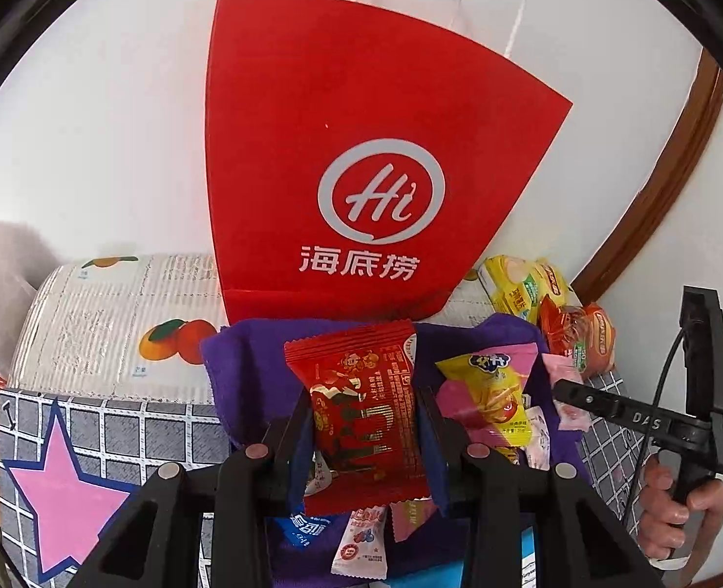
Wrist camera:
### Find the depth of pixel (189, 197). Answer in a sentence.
From the lens, pixel (189, 197) is about 26.6 centimeters away.

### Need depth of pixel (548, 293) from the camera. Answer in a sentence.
From the lens, pixel (548, 293) is about 36.5 centimeters away.

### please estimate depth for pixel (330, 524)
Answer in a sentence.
In this image, the depth of pixel (330, 524) is roughly 16.8 centimeters.

